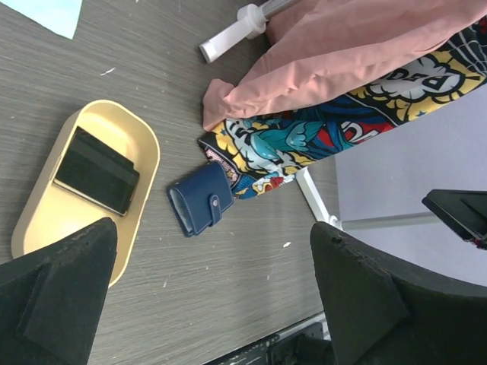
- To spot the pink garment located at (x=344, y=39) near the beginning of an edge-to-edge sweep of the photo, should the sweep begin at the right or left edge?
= right
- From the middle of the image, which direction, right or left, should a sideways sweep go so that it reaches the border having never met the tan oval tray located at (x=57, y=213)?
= right
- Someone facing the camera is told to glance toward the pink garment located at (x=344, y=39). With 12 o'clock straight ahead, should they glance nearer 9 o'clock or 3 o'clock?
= 9 o'clock
